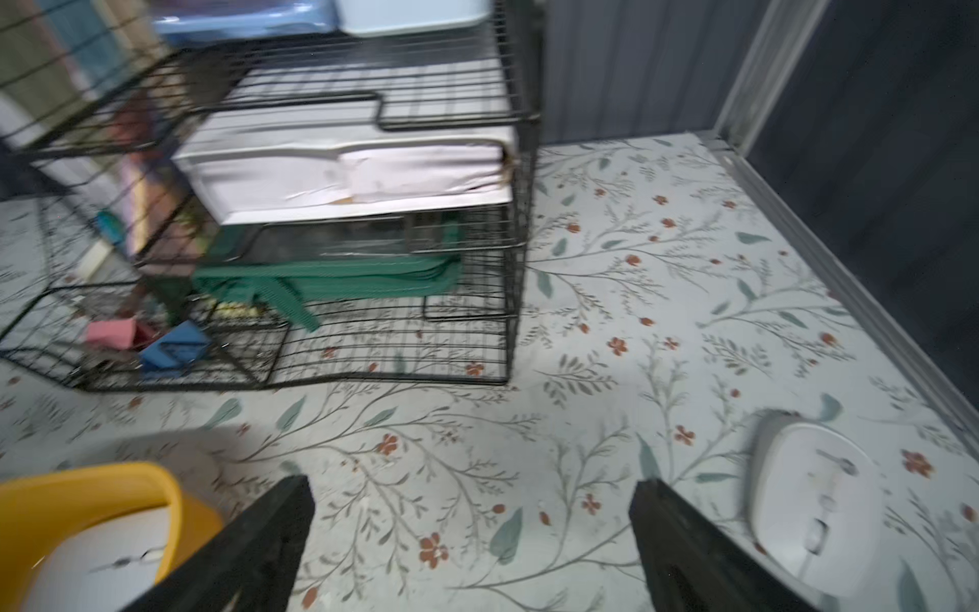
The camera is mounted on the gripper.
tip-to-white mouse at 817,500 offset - 20.5 centimeters to the right, 10.5 centimeters down, 7.3 centimeters forward
